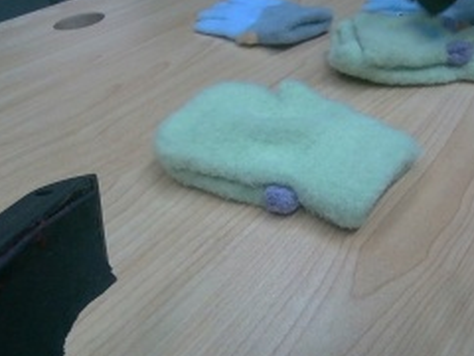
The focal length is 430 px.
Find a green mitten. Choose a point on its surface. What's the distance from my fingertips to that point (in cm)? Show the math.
Where the fingertips would meet: pixel (311, 206), depth ≈ 11.4 cm
Green mitten: pixel (275, 149), depth ≈ 19.3 cm
Ahead = object depth - fingertip depth = 19.3 - 11.4 = 7.9 cm
Right of the fingertips ≈ -0.9 cm
Down from the fingertips ≈ -2.1 cm
Total distance = sqrt(ahead^2 + right^2 + down^2) = sqrt(7.9^2 + (-0.9)^2 + (-2.1)^2) = 8.2 cm
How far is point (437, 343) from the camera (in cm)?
13.4
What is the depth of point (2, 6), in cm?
148.7
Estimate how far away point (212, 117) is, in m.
0.206
